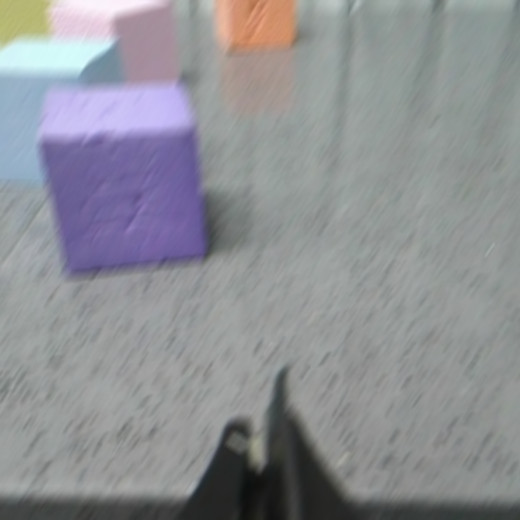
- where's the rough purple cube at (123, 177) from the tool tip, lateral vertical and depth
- Left 0.053 m; up 0.027 m; forward 0.147 m
